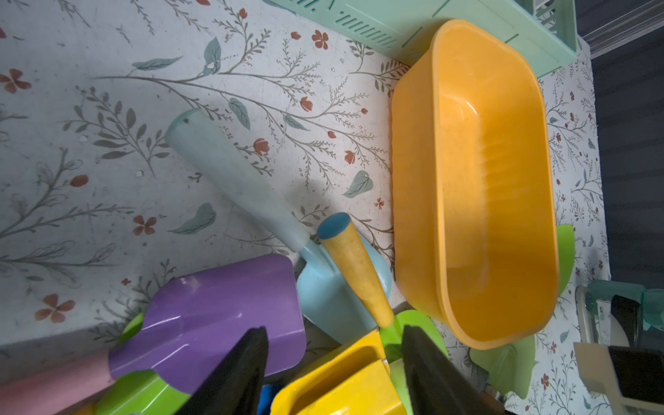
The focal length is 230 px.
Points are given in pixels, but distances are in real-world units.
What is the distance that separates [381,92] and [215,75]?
5.86 inches

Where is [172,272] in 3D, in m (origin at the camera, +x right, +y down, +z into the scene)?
(-0.099, 0.039, 0.145)

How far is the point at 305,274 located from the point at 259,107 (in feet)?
0.41

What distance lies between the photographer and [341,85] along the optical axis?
212 millimetres

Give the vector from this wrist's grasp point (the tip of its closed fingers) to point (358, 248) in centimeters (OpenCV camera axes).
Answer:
(1.8, -2.4, 6.2)

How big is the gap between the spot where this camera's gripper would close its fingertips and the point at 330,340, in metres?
0.10

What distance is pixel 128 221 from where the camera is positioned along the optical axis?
0.451 feet

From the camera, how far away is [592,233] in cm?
41.3

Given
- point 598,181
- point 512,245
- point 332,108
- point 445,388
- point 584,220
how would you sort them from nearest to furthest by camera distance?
1. point 445,388
2. point 332,108
3. point 512,245
4. point 584,220
5. point 598,181

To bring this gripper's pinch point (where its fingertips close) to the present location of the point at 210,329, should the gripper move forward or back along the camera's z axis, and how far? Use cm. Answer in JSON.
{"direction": "forward", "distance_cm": 4.0}

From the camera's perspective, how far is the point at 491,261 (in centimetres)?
26.8

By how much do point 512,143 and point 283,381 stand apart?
312 millimetres

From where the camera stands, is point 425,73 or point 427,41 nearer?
point 425,73

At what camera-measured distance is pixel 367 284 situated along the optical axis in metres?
0.17

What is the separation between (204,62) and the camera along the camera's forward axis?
16.3 centimetres

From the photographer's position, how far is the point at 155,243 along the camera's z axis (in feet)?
0.47

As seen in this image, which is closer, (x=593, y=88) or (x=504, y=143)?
(x=504, y=143)

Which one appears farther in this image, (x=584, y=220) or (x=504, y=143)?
(x=584, y=220)

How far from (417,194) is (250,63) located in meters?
0.16

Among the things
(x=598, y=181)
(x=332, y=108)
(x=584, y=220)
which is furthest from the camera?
(x=598, y=181)

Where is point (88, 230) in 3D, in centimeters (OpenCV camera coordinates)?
(-13.6, 1.2, 12.9)

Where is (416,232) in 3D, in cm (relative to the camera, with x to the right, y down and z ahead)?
(6.8, 1.9, 18.3)

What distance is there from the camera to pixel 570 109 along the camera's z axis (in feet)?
1.38

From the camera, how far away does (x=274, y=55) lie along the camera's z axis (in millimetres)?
186

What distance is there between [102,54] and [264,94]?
0.10 meters

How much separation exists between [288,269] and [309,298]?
4.2cm

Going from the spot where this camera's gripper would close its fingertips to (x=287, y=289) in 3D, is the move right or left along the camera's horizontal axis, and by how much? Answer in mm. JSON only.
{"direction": "left", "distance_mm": 27}
